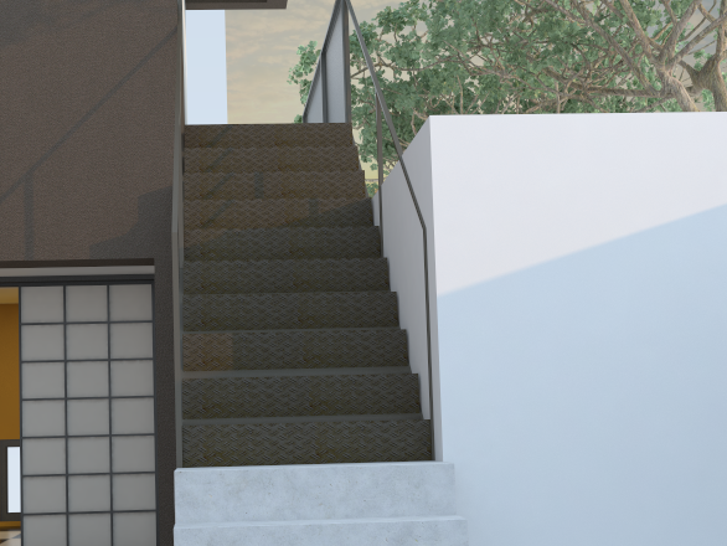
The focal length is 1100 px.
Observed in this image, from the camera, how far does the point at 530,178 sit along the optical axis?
4.93 metres

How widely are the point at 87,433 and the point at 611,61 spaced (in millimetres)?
4567

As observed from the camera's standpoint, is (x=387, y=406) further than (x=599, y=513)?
Yes

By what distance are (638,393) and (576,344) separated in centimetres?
34

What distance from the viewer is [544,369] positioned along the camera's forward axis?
4818 mm

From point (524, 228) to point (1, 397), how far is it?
6535 mm

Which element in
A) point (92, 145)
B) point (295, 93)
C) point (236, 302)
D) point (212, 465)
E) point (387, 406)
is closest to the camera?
point (212, 465)

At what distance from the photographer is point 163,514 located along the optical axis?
21.5 ft

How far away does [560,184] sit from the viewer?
4.95 meters

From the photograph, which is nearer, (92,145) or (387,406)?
(387,406)

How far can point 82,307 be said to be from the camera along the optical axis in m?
7.44

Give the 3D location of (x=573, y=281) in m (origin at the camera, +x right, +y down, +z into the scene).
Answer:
(0.91, 0.04, 4.89)

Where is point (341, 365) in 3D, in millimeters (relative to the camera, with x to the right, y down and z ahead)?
(-107, 456, 5390)

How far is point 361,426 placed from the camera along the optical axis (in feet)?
15.9

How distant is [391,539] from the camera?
4.26 meters

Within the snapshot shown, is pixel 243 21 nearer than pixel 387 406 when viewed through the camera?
No

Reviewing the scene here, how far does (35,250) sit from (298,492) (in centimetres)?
305

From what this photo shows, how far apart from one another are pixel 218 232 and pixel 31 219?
4.54 feet

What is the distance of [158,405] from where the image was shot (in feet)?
21.8

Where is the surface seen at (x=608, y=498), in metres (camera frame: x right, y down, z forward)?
(1.05, 0.97, 4.77)

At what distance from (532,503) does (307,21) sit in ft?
53.1

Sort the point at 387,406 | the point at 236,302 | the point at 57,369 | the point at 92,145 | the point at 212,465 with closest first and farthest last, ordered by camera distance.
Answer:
the point at 212,465 → the point at 387,406 → the point at 236,302 → the point at 92,145 → the point at 57,369

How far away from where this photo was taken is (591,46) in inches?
330
